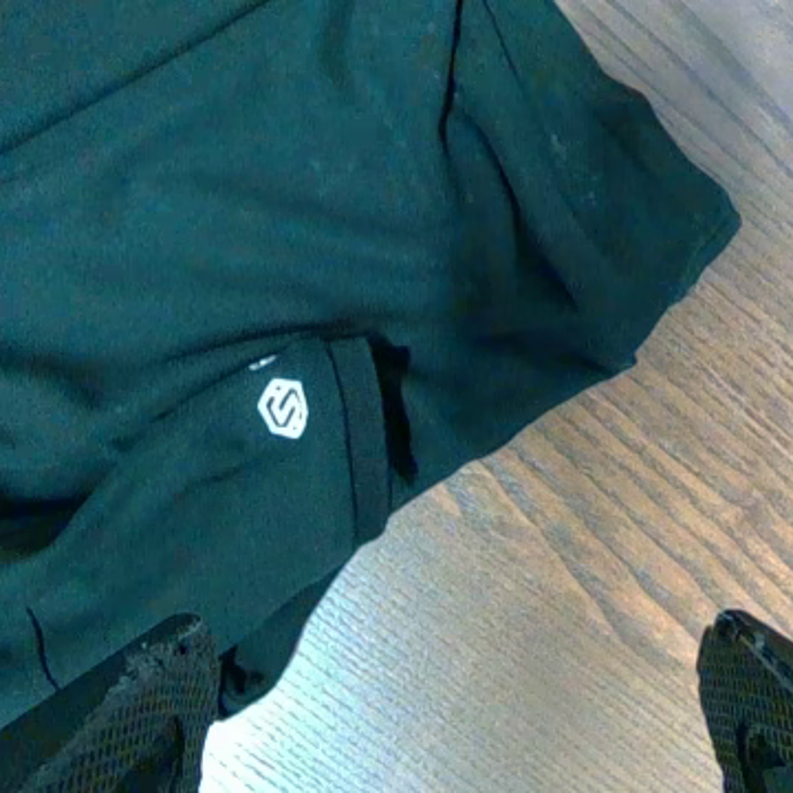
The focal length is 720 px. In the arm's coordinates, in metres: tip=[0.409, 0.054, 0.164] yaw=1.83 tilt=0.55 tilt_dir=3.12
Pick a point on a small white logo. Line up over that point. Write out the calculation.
Small white logo: pixel (283, 406)
Spot straight below the gripper: (385, 526)
Gap right in the image ≈ -0.034 m
Gap up in the image ≈ 0.040 m
Image right, in the arm's axes = (cos(yaw), sin(yaw)) = (cos(1.83), sin(1.83)) = (-0.256, 0.967)
Image up, in the arm's axes = (-sin(yaw), cos(yaw)) = (-0.967, -0.256)
Move = gap right · image right + gap up · image up = -0.034 · (-0.256, 0.967) + 0.040 · (-0.967, -0.256) = (-0.030, -0.043) m
Goal = tip + move = (0.409, 0.054) + (-0.030, -0.043) = (0.379, 0.011) m
Length of the move = √((-0.030)² + (-0.043)²) = 0.052 m
Lined up to begin with (within 0.02 m)? 0.052 ≥ 0.02, so no
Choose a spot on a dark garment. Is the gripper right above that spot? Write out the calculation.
Dark garment: pixel (100, 199)
Spot straight below the gripper: (385, 526)
Gap right in the image ≈ -0.102 m
Gap up in the image ≈ 0.115 m
Image right, in the arm's axes = (cos(yaw), sin(yaw)) = (cos(1.83), sin(1.83)) = (-0.256, 0.967)
Image up, in the arm's axes = (-sin(yaw), cos(yaw)) = (-0.967, -0.256)
Move = gap right · image right + gap up · image up = -0.102 · (-0.256, 0.967) + 0.115 · (-0.967, -0.256) = (-0.085, -0.128) m
Goal = tip + move = (0.409, 0.054) + (-0.085, -0.128) = (0.324, -0.074) m
Length of the move = √((-0.085)² + (-0.128)²) = 0.154 m
Lined up (within 0.02 m)? 0.154 ≥ 0.02, so no
